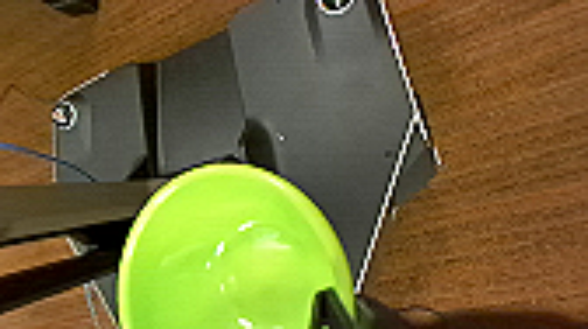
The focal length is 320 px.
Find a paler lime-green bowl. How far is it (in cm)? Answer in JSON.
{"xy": [232, 253], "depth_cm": 17.3}
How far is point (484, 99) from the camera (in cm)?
60.8
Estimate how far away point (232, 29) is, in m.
0.497
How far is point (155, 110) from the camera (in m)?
0.577
